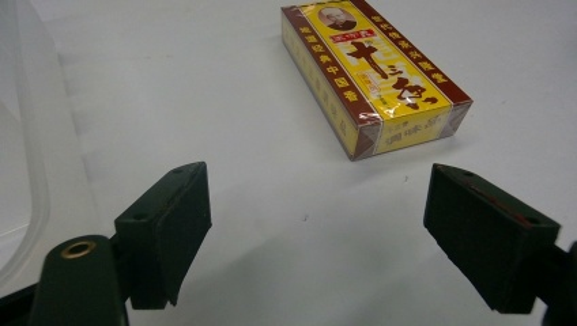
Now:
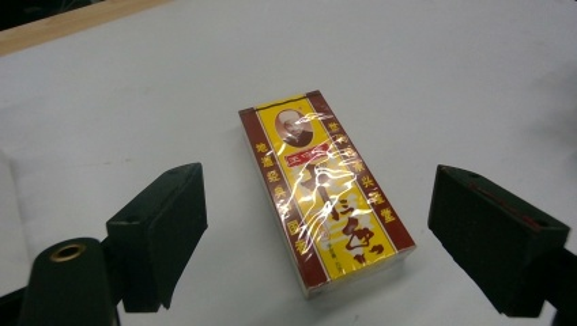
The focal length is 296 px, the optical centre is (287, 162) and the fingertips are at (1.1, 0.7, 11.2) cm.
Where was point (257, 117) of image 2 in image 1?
[300, 11]
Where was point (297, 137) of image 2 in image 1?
[341, 24]
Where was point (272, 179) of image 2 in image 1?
[317, 50]
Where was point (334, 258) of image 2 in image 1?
[385, 104]
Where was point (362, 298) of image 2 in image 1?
[413, 162]
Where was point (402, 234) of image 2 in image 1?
[456, 91]
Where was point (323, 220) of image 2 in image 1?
[371, 78]
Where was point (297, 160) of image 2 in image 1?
[341, 39]
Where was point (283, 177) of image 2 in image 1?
[328, 49]
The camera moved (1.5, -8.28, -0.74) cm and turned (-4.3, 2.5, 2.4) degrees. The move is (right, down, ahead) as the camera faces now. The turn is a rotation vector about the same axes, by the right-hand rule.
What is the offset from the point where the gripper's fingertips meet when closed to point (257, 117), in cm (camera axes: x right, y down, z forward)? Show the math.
In image 1: (300, 11)
Lens distortion: small
Corrected for the turn = (300, 11) rotated by (4.3, -2.5, -2.4) degrees = (280, -18)
Shift in y = -18 - 117 = -135 px
Pixels from centre = -18 - 162 = -180 px
Depth = (focal length × move down - pixels from centre × move ahead) / shift = (296 × (-8.28) - (-180) × (-0.74)) / (-135) = (-2450.88 - 133.2) / (-135) = -2584.08 / (-135) = 19.1 cm
Right of the camera = (x - centre x) × depth / focal length = (257 - 287) × 19.1 / 296 = -1.9 cm
Down from the camera = (y - centre y) × depth / focal length = (117 - 162) × 19.1 / 296 = -2.9 cm
Offset = (right, down, depth) - fingertips = (-1.9, -2.9, 19.1) - (1.1, 0.7, 11.2) = (-3.0, -3.6, 7.9) cm
Is that point where the fingertips would close? no
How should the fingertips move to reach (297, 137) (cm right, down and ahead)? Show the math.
In image 1: (341, 24)
Lens distortion: small
Corrected for the turn = (341, 24) rotated by (4.3, -2.5, -2.4) degrees = (323, -5)
Shift in y = -5 - 137 = -142 px
Pixels from centre = -5 - 162 = -167 px
Depth = (focal length × move down - pixels from centre × move ahead) / shift = (296 × (-8.28) - (-167) × (-0.74)) / (-142) = (-2450.88 - 123.58) / (-142) = -2574.46 / (-142) = 18.1 cm
Right of the camera = (x - centre x) × depth / focal length = (297 - 287) × 18.1 / 296 = 0.6 cm
Down from the camera = (y - centre y) × depth / focal length = (137 - 162) × 18.1 / 296 = -1.5 cm
Offset = (right, down, depth) - fingertips = (0.6, -1.5, 18.1) - (1.1, 0.7, 11.2) = (-0.5, -2.2, 6.9) cm
Is that point where the fingertips would close? no
